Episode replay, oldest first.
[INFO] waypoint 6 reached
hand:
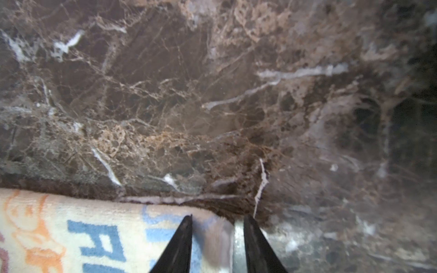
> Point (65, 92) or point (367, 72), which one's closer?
Pretty sure it's point (367, 72).
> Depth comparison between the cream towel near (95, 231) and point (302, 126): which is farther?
It's the cream towel near (95, 231).
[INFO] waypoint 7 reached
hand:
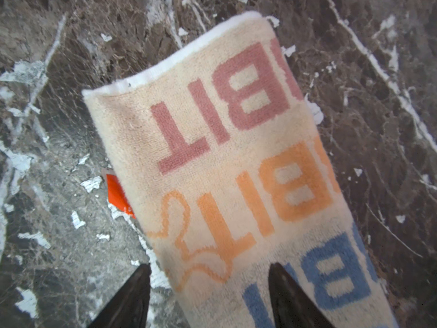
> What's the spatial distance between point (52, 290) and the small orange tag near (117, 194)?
About 76 mm.
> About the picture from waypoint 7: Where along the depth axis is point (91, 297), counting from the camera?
Around 124 mm.
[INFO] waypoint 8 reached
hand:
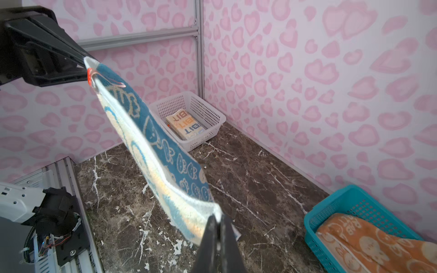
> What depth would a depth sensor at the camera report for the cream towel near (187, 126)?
802 mm, roughly.
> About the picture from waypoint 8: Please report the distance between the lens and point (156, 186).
That's 115 mm.
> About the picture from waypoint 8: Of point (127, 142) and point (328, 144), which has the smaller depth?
It looks like point (127, 142) is nearer.
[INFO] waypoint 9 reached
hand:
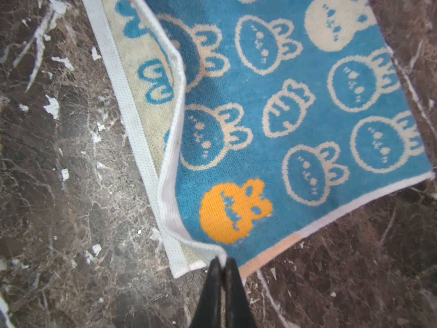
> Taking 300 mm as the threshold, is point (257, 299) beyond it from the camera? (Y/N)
N
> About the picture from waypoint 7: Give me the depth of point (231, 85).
Somewhere near 123 mm.
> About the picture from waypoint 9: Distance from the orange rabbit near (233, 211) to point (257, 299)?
Around 78 mm, point to point.
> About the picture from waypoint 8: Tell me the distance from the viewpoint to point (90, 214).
Maybe 513 mm.
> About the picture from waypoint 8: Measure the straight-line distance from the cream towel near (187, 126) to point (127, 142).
Close to 690 mm.
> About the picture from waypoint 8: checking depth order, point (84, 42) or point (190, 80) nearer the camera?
Point (84, 42) is nearer.
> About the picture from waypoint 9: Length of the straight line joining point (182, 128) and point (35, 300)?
I'd say 175 mm.
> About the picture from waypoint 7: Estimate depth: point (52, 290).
About 120 mm from the camera.
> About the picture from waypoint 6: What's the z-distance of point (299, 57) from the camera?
Roughly 85 mm.
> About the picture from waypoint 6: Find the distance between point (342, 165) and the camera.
87 mm or so.
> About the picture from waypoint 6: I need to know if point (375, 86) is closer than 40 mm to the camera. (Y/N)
N
